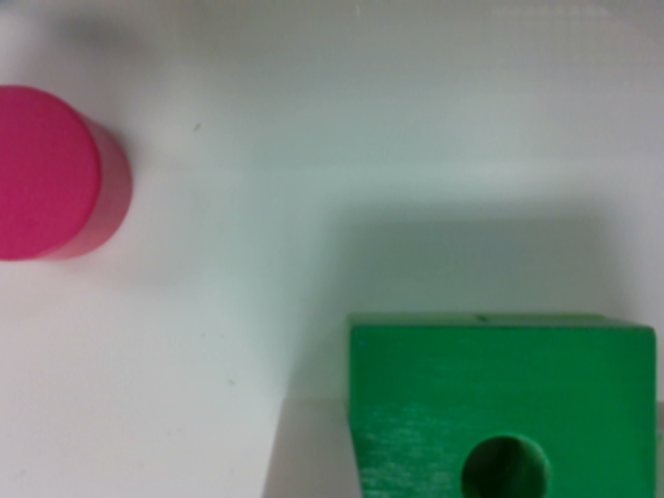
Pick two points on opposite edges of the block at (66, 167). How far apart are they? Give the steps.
Physical span ≈ 3.1 cm
Opposite edges: (66, 102), (66, 258)
Span in the image = 258 - 102 = 156 px
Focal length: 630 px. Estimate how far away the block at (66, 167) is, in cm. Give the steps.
Distance from the camera = focal length · physical span / span in the image = 630 · 3.1 / 156 = 12.5 cm
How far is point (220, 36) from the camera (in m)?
0.150
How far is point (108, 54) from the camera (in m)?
0.149
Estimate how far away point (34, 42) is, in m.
0.148
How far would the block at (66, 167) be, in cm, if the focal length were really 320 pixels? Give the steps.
Distance from the camera = focal length · physical span / span in the image = 320 · 3.1 / 156 = 6.4 cm
